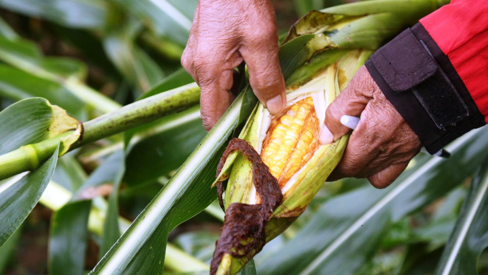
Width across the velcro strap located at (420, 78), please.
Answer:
41 millimetres
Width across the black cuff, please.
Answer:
57 millimetres
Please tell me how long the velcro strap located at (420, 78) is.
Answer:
85 millimetres
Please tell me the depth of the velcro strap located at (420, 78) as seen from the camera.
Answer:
387 millimetres
